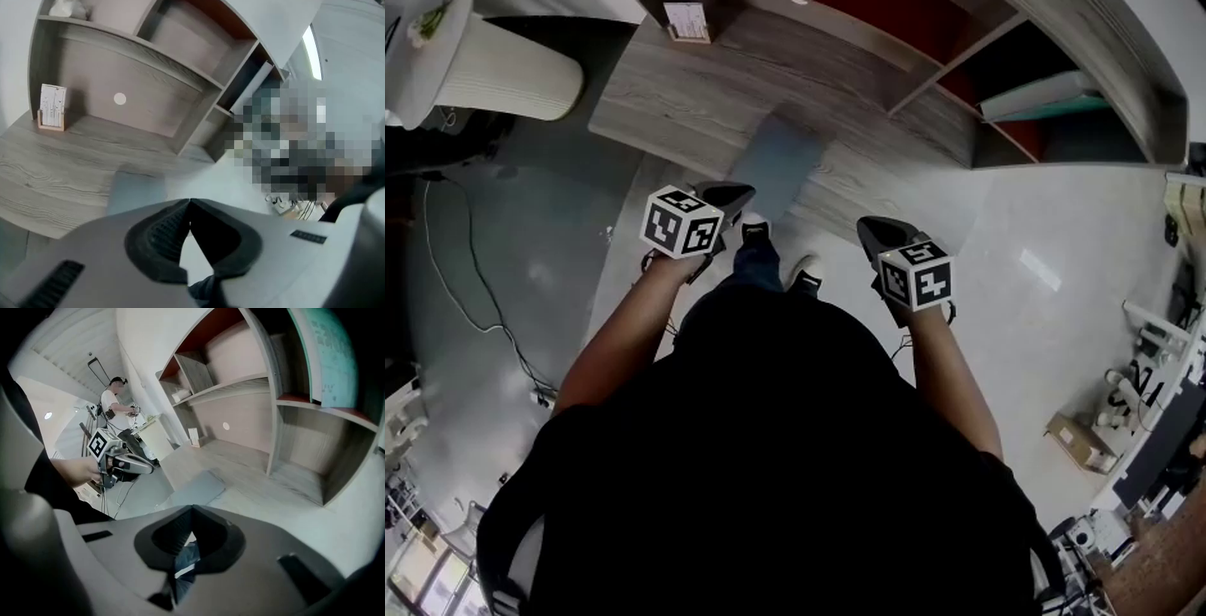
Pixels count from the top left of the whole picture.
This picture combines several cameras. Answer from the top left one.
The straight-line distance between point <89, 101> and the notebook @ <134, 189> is 397 millimeters.
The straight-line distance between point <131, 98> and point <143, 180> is 325 millimeters.
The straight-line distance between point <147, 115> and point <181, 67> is 247 millimeters.
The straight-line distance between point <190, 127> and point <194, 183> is 233 millimeters.
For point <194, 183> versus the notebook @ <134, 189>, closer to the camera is the notebook @ <134, 189>.
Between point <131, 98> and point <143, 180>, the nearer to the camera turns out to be point <143, 180>.
